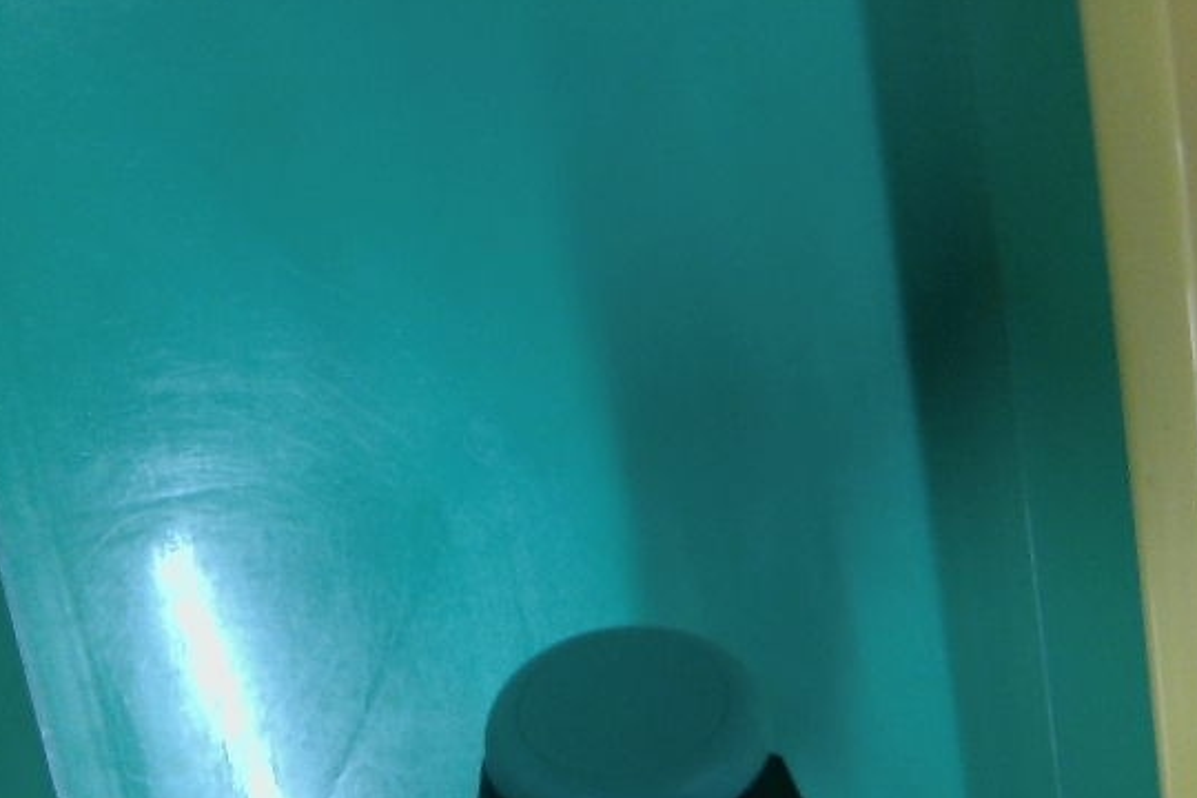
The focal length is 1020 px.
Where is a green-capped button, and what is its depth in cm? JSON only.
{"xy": [628, 734], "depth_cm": 14.5}
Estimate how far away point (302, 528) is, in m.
0.209
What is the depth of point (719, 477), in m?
0.207
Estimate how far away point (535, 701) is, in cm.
15.2
